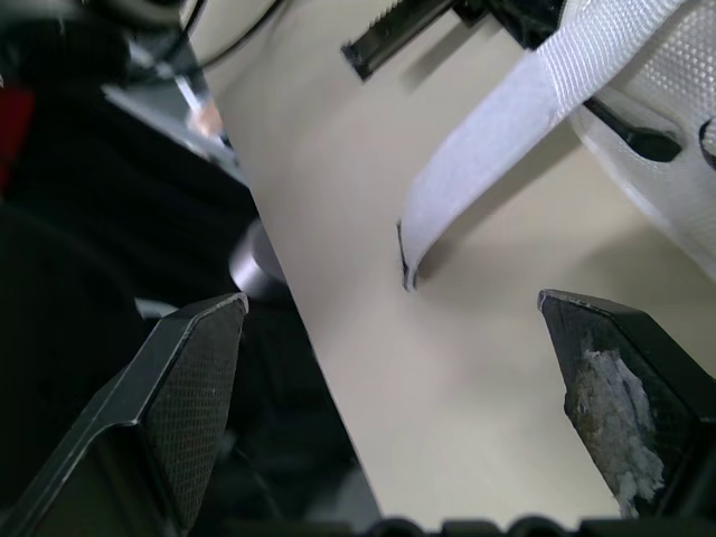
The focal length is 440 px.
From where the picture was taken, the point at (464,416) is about 14 cm away.
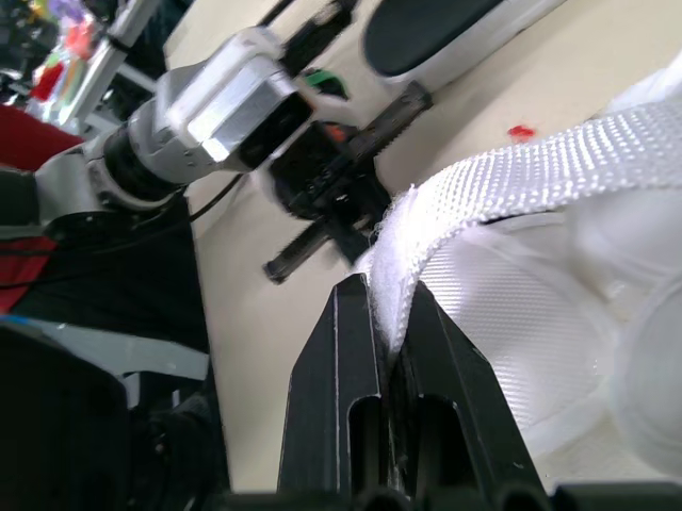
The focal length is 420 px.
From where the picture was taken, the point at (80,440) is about 28 cm away.
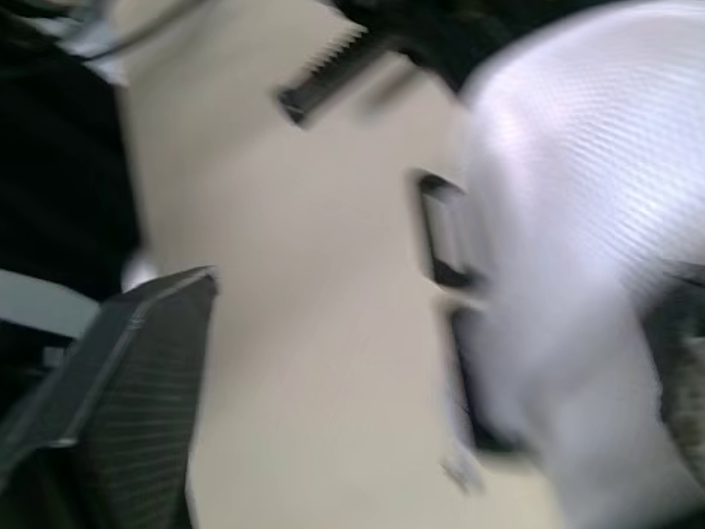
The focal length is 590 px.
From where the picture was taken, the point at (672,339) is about 9 cm away.
